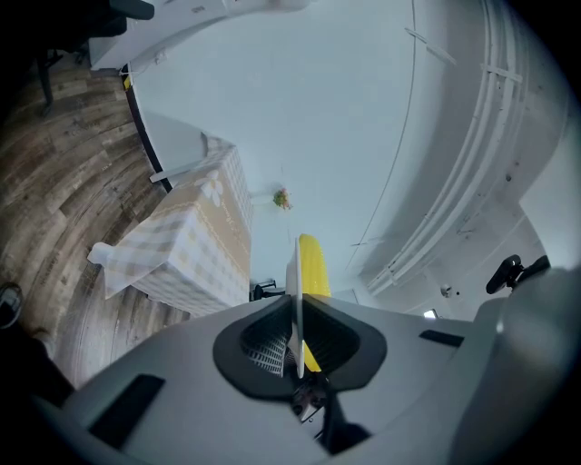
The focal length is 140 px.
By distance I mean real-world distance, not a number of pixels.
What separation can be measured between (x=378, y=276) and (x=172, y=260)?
9.880 ft

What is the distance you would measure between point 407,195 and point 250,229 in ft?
6.221

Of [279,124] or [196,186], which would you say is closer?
[196,186]

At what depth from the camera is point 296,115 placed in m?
0.773

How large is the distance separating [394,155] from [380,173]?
8.57 inches

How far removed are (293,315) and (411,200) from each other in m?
2.207

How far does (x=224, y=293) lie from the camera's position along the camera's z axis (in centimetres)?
47.0

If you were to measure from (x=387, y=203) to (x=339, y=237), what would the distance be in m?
0.758

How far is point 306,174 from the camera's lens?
1.110 m

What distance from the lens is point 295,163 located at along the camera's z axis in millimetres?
1030

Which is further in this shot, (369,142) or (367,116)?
(369,142)

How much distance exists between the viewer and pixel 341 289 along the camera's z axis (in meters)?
2.828

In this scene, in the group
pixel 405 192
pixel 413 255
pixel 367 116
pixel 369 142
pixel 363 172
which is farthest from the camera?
pixel 413 255

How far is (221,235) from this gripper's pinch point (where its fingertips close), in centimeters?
52.3

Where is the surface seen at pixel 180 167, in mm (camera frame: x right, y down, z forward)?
(-856, -471, 809)

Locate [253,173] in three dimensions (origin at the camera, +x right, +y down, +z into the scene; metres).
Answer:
(-0.319, -0.455, 1.026)

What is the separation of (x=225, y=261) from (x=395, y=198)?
1.864m

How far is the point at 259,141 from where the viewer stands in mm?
861

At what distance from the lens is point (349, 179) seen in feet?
3.916

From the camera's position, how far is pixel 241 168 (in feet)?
3.084

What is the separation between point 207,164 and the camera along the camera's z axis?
0.611 m

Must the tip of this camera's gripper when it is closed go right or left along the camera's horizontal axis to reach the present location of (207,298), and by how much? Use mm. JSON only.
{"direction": "left", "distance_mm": 314}

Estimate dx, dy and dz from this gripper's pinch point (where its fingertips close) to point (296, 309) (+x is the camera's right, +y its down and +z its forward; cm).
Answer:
(-0.6, 0.9, -1.2)

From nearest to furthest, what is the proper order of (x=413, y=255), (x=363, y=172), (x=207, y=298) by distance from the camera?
(x=207, y=298) → (x=363, y=172) → (x=413, y=255)

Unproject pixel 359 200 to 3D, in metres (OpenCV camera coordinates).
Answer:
(0.708, -0.323, 1.393)

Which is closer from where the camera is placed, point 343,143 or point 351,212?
point 343,143

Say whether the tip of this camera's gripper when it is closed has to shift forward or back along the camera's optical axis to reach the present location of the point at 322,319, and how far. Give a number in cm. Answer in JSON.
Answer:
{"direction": "back", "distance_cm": 3.3}
